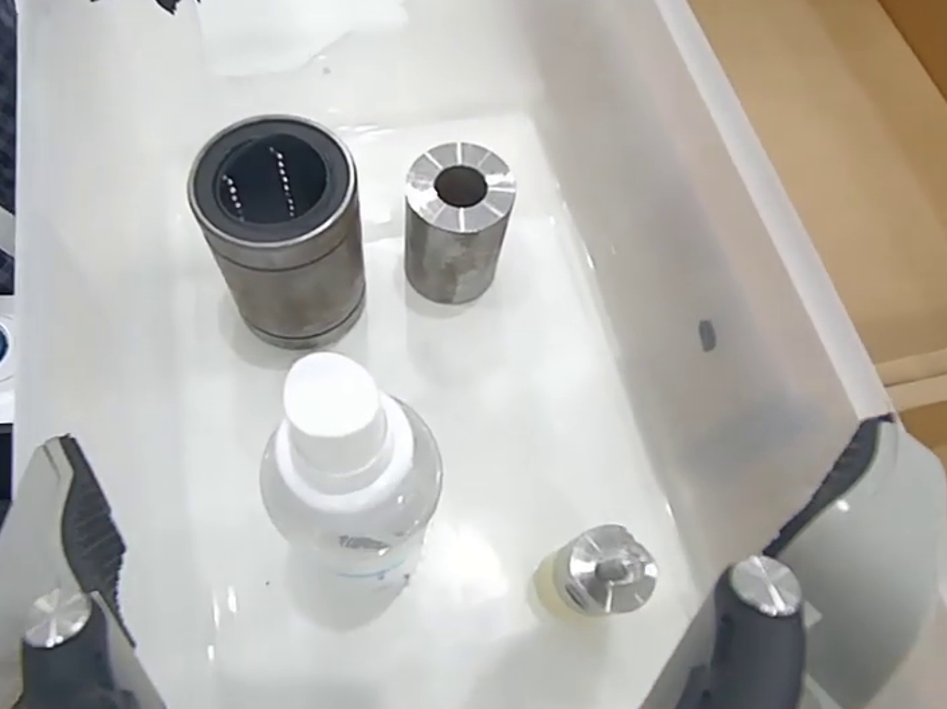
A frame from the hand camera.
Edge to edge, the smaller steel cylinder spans 3.5 centimetres.
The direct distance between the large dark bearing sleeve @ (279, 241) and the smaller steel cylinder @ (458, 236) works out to 6.0 centimetres.
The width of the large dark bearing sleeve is 4.7 centimetres.
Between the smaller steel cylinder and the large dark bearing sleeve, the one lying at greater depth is the smaller steel cylinder.
